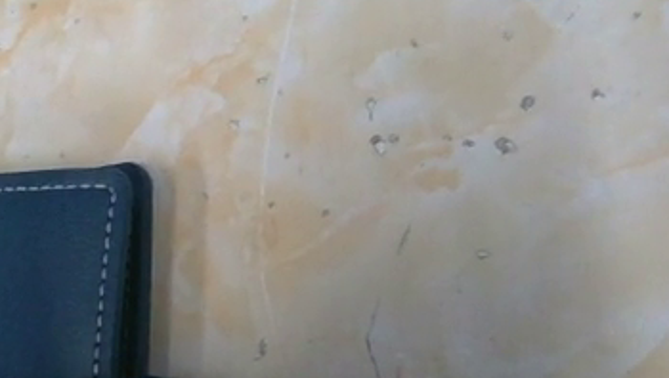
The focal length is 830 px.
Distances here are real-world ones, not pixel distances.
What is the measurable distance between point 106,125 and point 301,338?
64 mm

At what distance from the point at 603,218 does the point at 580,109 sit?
0.059 feet

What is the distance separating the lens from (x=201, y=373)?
155 millimetres

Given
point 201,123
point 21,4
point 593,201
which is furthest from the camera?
point 21,4

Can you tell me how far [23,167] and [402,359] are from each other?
9.4 centimetres

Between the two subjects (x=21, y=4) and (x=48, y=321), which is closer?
(x=48, y=321)

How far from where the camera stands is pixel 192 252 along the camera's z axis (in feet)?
0.53

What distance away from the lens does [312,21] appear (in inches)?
6.45

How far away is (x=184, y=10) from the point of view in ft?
0.57

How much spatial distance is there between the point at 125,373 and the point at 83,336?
0.035 feet

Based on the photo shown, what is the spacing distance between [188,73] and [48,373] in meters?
0.07

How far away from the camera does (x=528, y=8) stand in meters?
0.15

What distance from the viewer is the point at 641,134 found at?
14.2 centimetres

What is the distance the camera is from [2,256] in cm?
15.9

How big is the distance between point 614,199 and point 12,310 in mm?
109

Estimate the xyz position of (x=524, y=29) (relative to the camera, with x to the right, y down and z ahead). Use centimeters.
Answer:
(3.0, -2.6, 15.1)

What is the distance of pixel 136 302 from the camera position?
0.16 m

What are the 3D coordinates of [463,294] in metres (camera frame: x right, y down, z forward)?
(0.021, 0.018, 0.144)

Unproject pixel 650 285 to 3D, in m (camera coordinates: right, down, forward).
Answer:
(0.047, 0.015, 0.136)

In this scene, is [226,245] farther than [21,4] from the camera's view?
No

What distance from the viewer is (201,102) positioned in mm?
168

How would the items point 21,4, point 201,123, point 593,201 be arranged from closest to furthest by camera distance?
point 593,201
point 201,123
point 21,4
